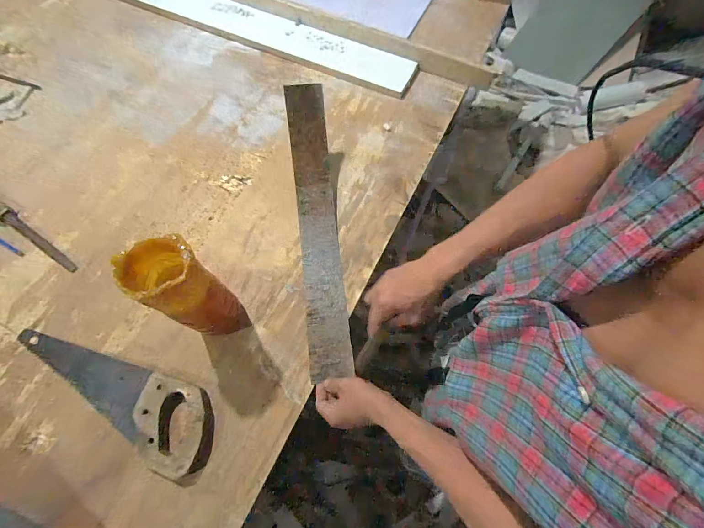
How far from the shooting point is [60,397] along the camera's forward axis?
549 mm

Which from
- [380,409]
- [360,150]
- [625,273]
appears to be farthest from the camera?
[360,150]

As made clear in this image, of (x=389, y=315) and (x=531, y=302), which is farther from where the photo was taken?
(x=389, y=315)

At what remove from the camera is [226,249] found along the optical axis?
660 mm

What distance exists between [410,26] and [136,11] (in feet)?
2.711

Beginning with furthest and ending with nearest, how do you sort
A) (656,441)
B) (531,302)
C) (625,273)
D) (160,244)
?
(160,244) > (531,302) > (625,273) > (656,441)

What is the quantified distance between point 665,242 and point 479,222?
0.250 m

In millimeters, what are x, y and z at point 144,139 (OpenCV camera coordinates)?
(-509, -305, 794)

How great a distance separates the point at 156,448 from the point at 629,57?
2722mm

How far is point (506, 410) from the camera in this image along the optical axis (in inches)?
11.68

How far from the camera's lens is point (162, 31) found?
93.5 cm

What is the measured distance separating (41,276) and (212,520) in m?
0.552

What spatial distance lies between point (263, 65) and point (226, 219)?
48.2cm

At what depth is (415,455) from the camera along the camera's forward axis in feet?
1.328

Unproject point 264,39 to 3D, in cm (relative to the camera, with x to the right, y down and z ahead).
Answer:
(-24.9, -64.3, 92.6)

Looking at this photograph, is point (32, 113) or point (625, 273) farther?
point (32, 113)

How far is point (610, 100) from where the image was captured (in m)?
1.914

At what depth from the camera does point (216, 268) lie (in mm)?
641

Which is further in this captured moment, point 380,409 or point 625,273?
point 380,409

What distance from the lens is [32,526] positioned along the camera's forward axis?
45.8cm

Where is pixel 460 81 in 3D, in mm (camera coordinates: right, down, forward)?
(285, -480, 853)

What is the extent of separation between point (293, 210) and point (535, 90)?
1.956 m

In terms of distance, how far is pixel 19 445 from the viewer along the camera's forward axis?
0.511 metres
